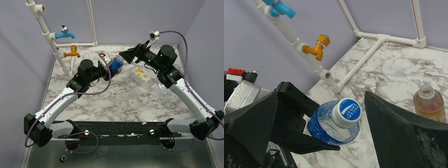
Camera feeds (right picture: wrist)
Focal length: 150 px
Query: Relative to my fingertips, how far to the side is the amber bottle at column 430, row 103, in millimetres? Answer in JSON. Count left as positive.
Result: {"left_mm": -243}
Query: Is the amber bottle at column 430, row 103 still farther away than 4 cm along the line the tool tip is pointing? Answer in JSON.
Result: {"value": true}
